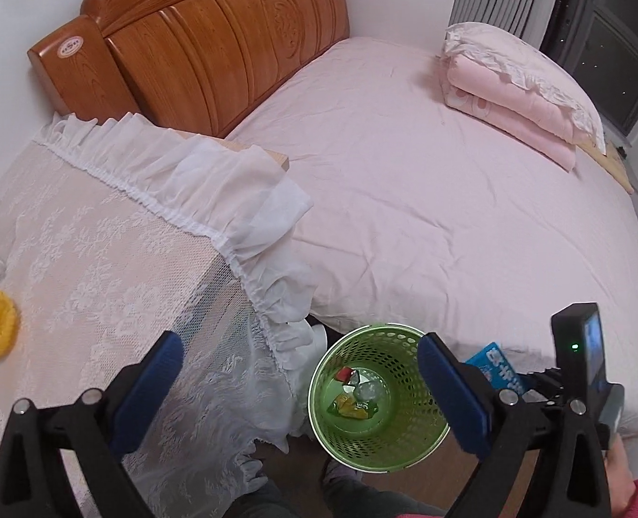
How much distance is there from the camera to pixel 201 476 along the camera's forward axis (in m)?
0.393

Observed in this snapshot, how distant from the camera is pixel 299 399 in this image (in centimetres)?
50.0

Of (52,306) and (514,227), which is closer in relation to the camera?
(52,306)

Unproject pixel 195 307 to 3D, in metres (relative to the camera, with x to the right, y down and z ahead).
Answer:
(-0.095, 0.037, 0.207)

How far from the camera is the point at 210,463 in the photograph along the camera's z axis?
425 millimetres

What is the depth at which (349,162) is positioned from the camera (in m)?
0.715

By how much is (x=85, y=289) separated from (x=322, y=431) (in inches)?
15.63

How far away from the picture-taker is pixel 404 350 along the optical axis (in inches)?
21.54

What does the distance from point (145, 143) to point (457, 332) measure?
1.978 feet

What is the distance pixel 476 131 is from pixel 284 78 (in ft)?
2.375

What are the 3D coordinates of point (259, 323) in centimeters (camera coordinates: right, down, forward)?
(-6.3, 6.8, 29.8)

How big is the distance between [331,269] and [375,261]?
0.090 metres

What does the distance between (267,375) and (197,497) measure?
0.305m

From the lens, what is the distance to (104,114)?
0.401 m

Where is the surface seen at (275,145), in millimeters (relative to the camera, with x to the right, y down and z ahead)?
(-115, -309, 735)

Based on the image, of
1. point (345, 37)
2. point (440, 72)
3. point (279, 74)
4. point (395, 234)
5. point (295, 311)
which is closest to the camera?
point (295, 311)

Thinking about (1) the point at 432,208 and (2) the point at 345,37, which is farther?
(2) the point at 345,37

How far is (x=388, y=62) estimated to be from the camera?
1.086m

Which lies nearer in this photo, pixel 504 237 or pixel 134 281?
pixel 134 281

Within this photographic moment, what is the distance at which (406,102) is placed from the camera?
0.899 m

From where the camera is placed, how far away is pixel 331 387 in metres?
0.656

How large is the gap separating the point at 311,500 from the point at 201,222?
99.4 centimetres

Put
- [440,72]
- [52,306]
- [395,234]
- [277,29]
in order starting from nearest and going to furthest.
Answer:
[52,306], [395,234], [277,29], [440,72]
